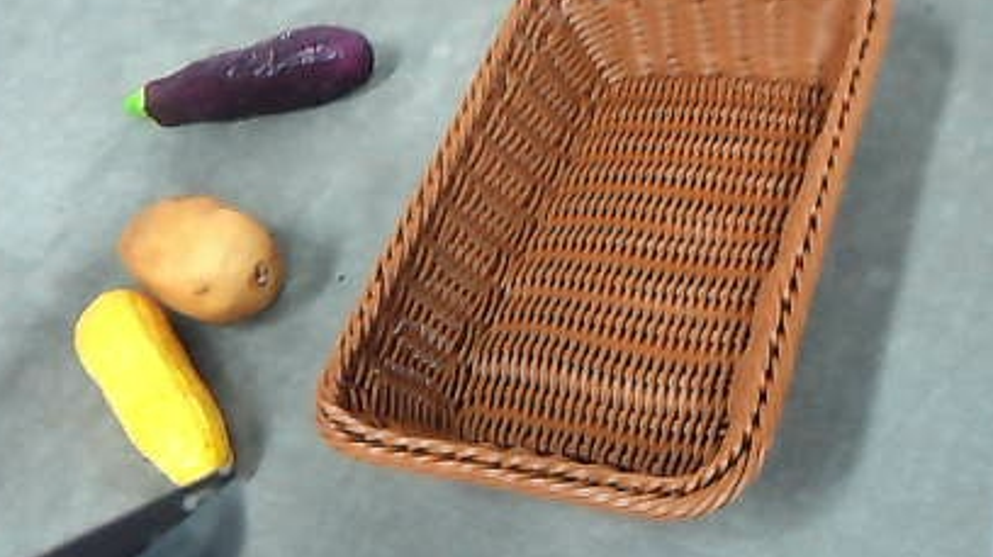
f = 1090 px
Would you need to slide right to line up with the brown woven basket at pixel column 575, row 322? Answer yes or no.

no

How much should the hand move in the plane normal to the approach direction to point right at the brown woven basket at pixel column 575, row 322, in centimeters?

3.2 cm left and 12.2 cm down.

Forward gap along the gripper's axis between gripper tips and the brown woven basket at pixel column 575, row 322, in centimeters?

Roughly 34.4 cm.

